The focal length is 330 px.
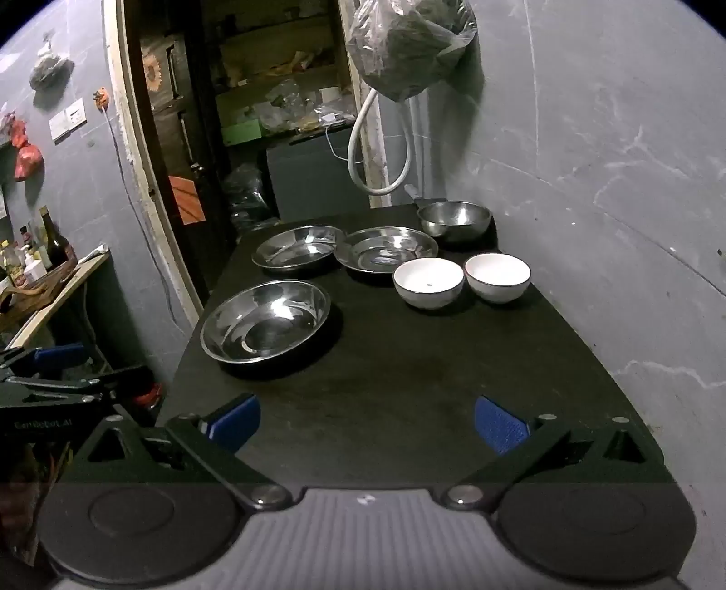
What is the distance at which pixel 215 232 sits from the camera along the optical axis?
1.690 meters

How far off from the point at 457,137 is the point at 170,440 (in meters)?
0.658

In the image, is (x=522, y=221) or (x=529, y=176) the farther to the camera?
(x=522, y=221)

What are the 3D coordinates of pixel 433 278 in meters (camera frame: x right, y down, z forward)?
(0.087, -0.046, 0.432)

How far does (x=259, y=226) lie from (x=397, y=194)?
1066 mm

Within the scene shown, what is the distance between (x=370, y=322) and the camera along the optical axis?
1.312 ft

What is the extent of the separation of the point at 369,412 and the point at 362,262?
285 millimetres

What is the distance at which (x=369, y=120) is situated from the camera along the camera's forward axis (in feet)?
2.754

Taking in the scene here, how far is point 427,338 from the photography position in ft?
1.187

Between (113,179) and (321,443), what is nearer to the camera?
(321,443)

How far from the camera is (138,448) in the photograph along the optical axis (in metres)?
0.062

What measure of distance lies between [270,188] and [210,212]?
1.279 feet

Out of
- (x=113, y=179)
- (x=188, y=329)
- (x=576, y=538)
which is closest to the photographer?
(x=576, y=538)

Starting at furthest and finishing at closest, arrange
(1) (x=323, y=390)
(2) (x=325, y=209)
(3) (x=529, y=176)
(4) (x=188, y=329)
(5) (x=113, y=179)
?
(2) (x=325, y=209) → (4) (x=188, y=329) → (5) (x=113, y=179) → (3) (x=529, y=176) → (1) (x=323, y=390)

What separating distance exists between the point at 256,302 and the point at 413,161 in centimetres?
65.6

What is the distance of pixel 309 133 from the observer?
125.3cm

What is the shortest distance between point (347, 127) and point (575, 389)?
4.117 ft

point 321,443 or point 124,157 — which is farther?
point 124,157

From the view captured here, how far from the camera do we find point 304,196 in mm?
1300

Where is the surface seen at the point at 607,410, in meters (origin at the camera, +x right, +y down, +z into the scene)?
(0.220, 0.088, 0.242)

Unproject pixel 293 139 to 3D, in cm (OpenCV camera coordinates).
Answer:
(-30.4, -72.2, 123.6)

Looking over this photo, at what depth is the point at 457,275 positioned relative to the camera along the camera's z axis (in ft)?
1.312

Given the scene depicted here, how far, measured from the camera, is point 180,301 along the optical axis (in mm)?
1064
